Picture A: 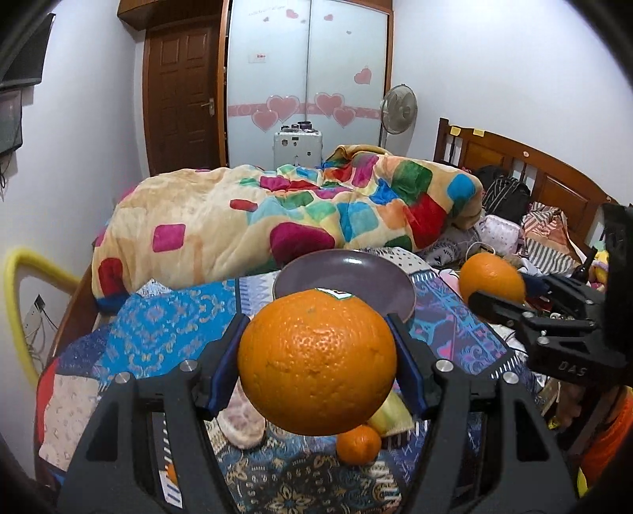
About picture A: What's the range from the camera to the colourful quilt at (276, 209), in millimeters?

597

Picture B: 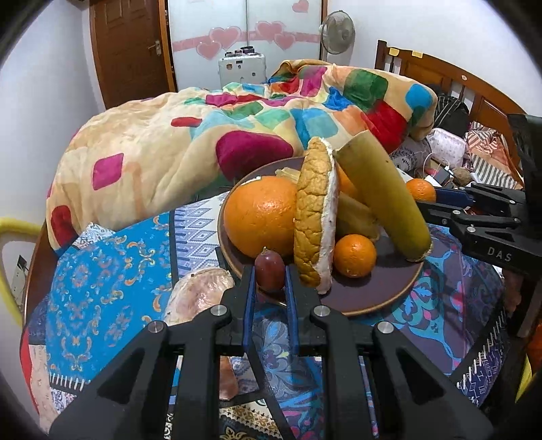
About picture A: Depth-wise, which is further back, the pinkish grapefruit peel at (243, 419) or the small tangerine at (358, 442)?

pinkish grapefruit peel

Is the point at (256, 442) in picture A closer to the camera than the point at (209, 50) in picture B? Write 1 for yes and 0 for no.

1

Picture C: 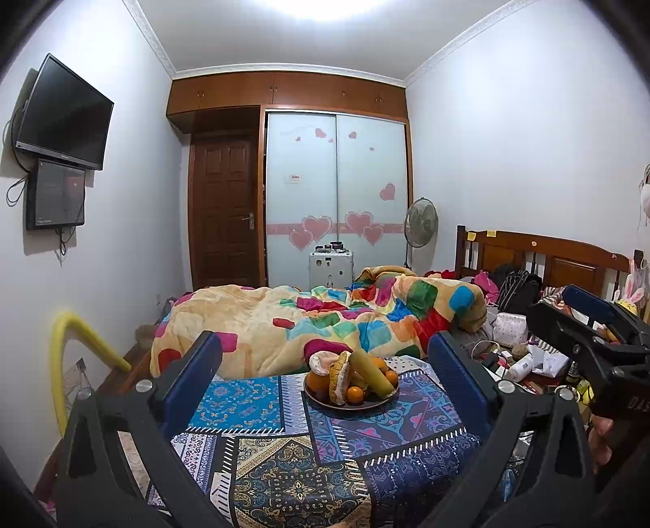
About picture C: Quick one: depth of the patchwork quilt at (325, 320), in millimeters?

950

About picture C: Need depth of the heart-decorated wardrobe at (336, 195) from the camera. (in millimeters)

2341

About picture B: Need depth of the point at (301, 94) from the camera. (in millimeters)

746

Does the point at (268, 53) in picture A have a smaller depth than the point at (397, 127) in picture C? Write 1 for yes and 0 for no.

1

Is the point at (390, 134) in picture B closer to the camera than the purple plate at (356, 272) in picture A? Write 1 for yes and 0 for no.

0

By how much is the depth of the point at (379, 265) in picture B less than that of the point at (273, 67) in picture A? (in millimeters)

1402

